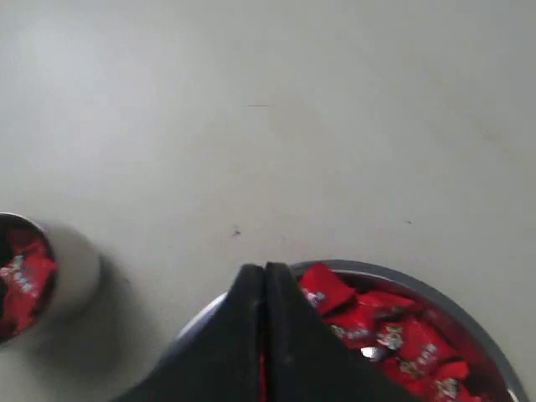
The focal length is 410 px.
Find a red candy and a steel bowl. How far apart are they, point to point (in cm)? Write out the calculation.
Red candy: at (327, 292), depth ≈ 23.8 cm
Steel bowl: at (494, 378), depth ≈ 24.5 cm
Gap in the image plane ≈ 11.2 cm
Depth gap = 24.5 − 23.8 = 0.7 cm
Distance = √(gap in the image plane² + depth gap²) = √(11.2² + 0.7²) = 11.2 cm
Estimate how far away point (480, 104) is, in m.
0.322
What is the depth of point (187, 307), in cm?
27.3
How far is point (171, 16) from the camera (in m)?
0.324
